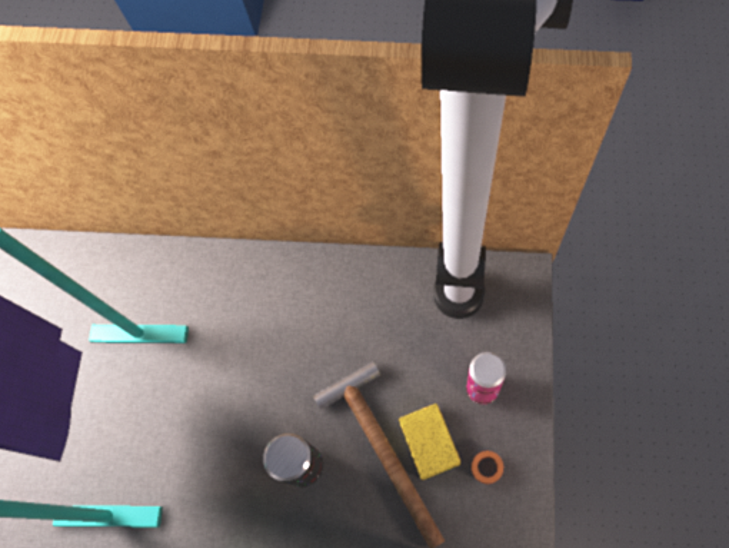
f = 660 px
point (343, 216) range from camera = 1109mm
line length the hammer seen at (380, 445) to point (506, 389) = 224mm
farther of the hammer seen at (380, 445) and point (29, 512) = The hammer seen at (380, 445)
additional distance point (691, 249) beyond point (513, 223) = 1007mm
point (498, 477) camera distance = 988mm
measured distance point (498, 477) to point (343, 216) = 487mm
